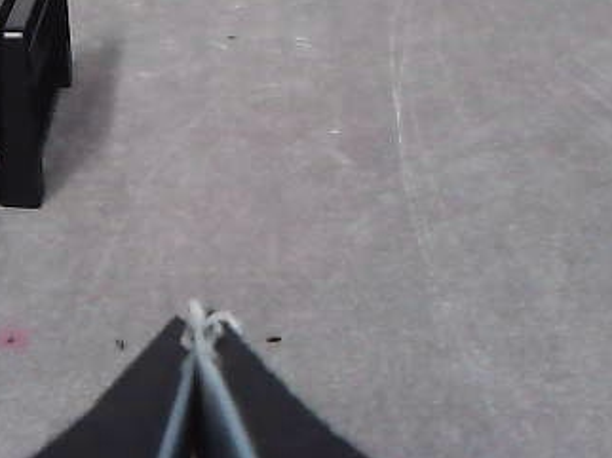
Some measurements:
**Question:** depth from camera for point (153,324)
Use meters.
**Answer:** 0.298

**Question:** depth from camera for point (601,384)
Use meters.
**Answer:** 0.299

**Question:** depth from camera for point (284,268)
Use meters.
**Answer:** 0.329

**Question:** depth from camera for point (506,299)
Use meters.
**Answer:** 0.328

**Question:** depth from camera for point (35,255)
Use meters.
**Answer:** 0.321

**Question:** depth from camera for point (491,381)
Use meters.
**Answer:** 0.295

